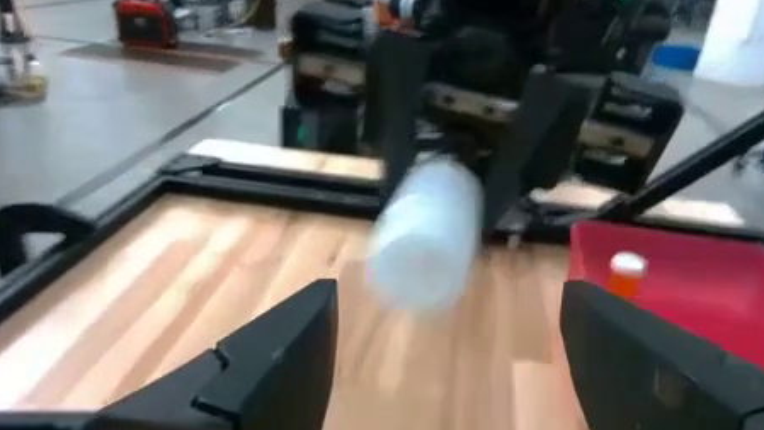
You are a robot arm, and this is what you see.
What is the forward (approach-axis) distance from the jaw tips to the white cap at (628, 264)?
around 34.5 centimetres
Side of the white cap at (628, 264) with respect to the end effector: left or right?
right
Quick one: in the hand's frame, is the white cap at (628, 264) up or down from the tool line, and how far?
down by 15.4 centimetres
